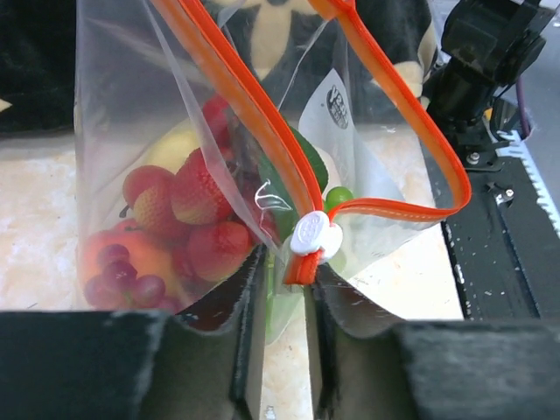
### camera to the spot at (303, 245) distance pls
About 0.110 metres

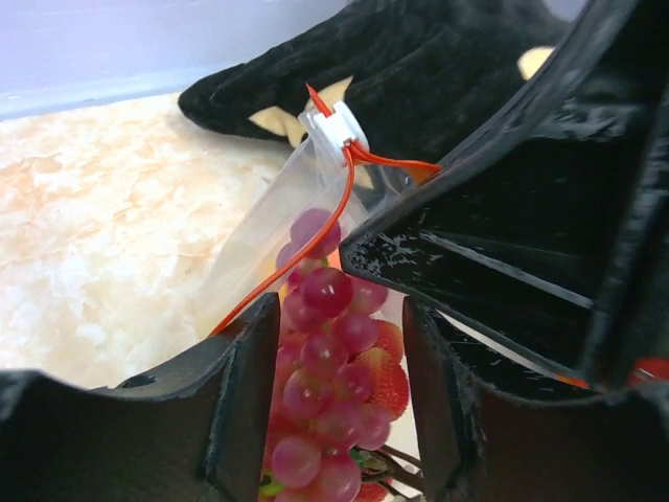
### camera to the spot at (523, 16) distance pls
About 0.385 metres

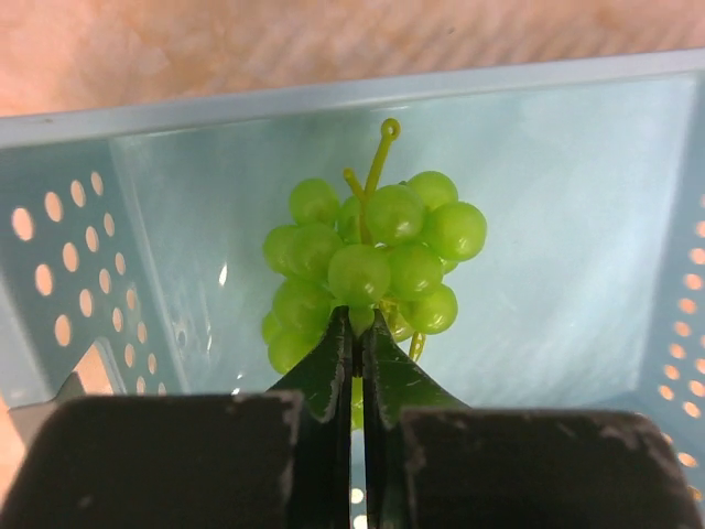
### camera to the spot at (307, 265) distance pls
About 0.137 metres

